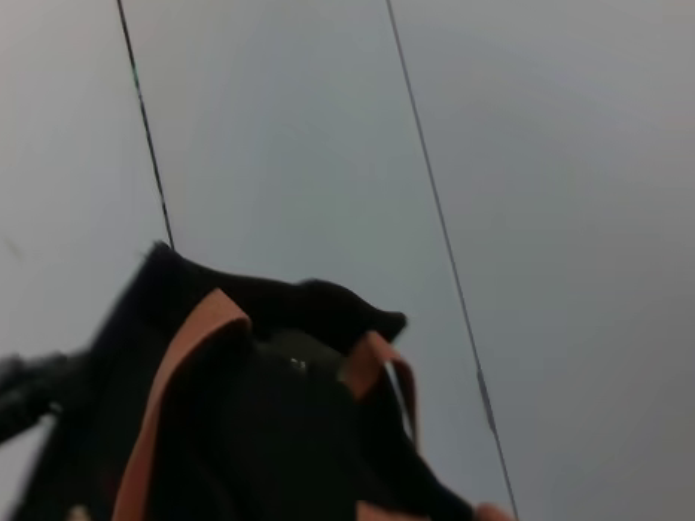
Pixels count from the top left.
From the camera's viewpoint, the farther of the spot at pixel <261, 42> and the spot at pixel <674, 280> is the spot at pixel <261, 42>.
In camera coordinates, the spot at pixel <335, 107> has a depth of 73.8 centimeters.
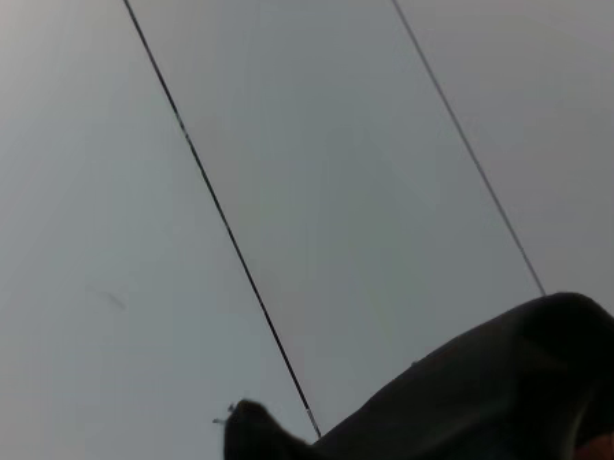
From the camera's viewpoint, the farther of the spot at pixel <113, 86> and the spot at pixel <362, 200> is the spot at pixel <113, 86>.
In camera coordinates, the spot at pixel <193, 137> has a depth of 92.6 centimeters.
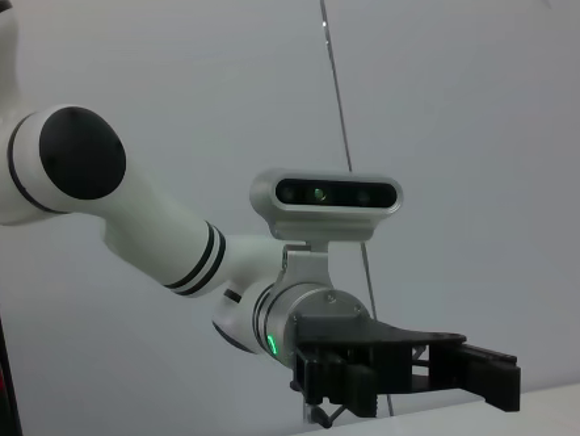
In camera coordinates, the spot at pixel <538, 386> has a depth of 89.4 centimeters.
